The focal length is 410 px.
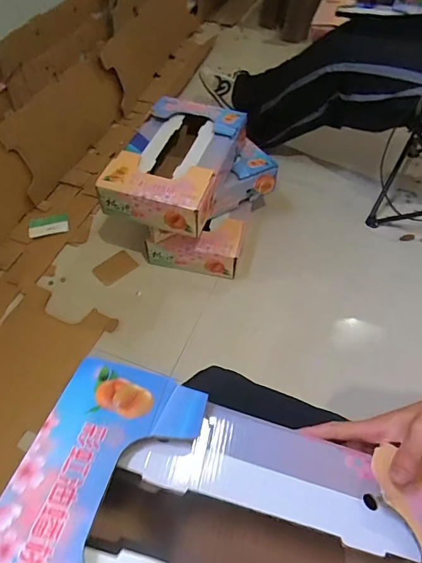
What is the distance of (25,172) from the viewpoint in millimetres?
1220

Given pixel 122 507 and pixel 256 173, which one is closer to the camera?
pixel 122 507

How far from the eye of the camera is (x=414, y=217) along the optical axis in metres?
1.204

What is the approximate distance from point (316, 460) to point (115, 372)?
0.690ft

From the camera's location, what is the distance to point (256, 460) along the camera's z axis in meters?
0.373

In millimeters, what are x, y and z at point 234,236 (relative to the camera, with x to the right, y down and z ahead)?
(63, -121, 1106)

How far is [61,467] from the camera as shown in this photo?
0.317 meters

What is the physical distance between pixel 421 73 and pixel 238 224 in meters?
0.559

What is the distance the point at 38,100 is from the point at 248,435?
125.1 cm

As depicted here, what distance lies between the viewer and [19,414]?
1025 millimetres

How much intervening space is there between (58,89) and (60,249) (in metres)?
0.538

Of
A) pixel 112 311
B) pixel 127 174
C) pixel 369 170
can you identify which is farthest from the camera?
pixel 369 170

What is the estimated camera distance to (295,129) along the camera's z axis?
1.338m

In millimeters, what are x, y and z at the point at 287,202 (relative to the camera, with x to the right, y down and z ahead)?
(279, -286, 1481)

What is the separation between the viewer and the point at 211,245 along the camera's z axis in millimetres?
1082

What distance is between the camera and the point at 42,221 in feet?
4.019

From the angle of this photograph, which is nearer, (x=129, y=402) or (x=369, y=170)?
(x=129, y=402)

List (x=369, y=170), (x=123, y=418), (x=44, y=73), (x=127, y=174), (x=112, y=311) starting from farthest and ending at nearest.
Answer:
(x=369, y=170), (x=44, y=73), (x=112, y=311), (x=127, y=174), (x=123, y=418)

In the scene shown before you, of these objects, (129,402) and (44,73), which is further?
(44,73)

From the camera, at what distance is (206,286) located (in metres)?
1.148

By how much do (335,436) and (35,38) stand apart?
1296 millimetres

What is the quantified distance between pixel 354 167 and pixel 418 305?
544 mm

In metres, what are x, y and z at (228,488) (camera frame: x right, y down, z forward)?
(0.015, 0.177, 0.348)
